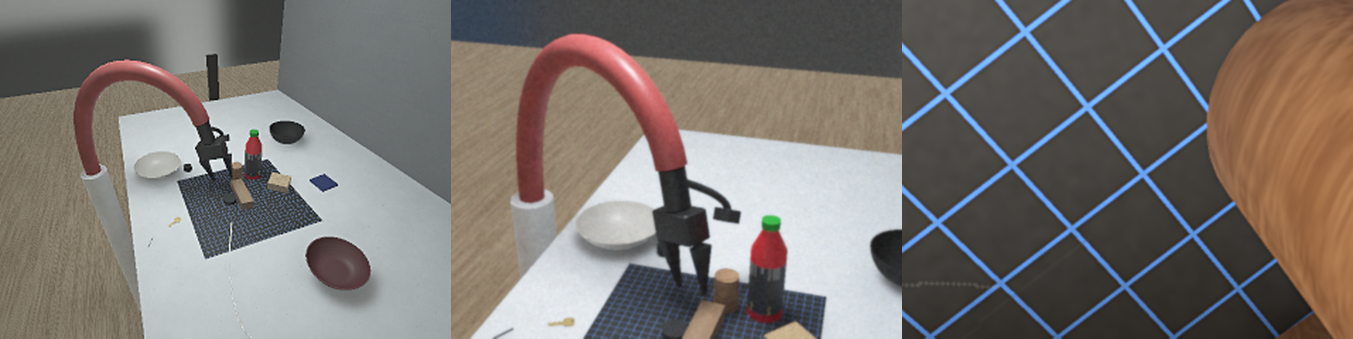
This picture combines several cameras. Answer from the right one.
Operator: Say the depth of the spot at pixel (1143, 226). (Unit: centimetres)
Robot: ~13.6 centimetres.
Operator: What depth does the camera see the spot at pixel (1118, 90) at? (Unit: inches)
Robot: ~5.0 inches.
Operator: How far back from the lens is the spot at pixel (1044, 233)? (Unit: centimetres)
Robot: ~13.3 centimetres.
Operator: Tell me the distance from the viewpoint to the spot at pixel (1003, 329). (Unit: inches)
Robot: ~5.4 inches.
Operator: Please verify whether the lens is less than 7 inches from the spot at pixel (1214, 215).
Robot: Yes.
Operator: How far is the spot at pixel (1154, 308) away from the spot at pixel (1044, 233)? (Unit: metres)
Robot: ~0.024 metres.
